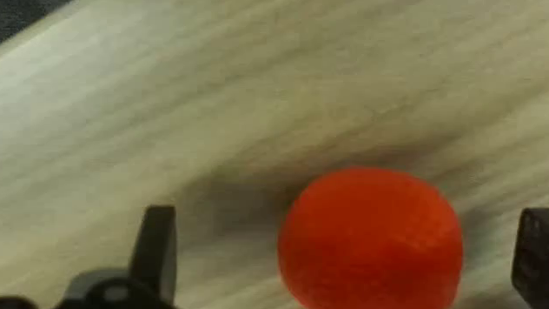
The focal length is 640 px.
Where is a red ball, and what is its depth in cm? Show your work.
Position in the image: (369, 236)
Endpoints: (279, 243), (461, 263)
Apparent size = √((461 - 279)² + (263 - 243)²) = 183 px
Real size ≈ 4.2 cm
Distance = focal length × real size / apparent size = 640 × 4.2 / 183 = 14.7 cm
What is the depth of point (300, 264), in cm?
15.0
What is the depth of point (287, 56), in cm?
17.0
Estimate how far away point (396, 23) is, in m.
0.17
